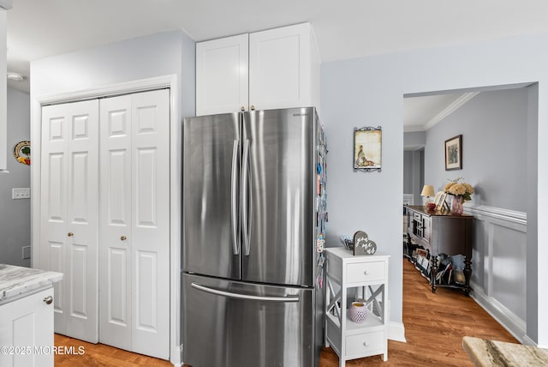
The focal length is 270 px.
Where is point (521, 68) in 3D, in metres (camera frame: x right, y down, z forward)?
(1.95, -0.90, 2.10)

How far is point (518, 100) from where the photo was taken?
8.20 feet

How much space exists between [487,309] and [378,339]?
173 centimetres

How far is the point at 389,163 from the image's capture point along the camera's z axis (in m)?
2.35

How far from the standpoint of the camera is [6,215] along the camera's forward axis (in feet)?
9.81

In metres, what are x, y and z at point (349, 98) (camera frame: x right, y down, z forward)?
(0.69, -0.77, 2.42)

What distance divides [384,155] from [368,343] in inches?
59.5

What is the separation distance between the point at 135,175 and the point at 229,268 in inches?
41.1

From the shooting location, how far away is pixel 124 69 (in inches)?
83.7

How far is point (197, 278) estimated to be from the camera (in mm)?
1887

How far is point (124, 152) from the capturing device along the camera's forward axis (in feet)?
6.95

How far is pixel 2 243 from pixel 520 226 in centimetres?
522

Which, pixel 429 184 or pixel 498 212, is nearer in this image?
pixel 498 212

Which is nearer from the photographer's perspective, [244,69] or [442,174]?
[244,69]

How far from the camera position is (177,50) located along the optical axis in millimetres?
1974

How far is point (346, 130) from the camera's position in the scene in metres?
2.43

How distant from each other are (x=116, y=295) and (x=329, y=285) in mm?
1733

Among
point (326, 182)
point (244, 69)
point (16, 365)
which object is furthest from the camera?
point (326, 182)

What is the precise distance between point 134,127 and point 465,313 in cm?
367

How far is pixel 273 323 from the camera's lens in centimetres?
169

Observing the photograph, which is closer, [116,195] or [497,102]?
[116,195]

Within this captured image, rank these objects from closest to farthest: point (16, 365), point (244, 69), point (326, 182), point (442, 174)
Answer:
point (16, 365) → point (244, 69) → point (326, 182) → point (442, 174)

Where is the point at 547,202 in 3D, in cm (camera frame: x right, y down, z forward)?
(208, 15, 203)
